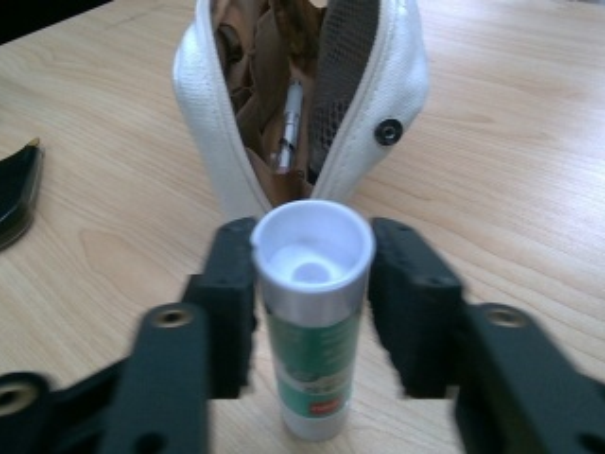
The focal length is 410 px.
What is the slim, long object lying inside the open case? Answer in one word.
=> Pen
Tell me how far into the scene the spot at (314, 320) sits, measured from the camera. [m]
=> 0.084 metres
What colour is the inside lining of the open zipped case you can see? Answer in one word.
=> Brown
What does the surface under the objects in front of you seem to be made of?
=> It seems to be made of wood or a wood-look laminate.
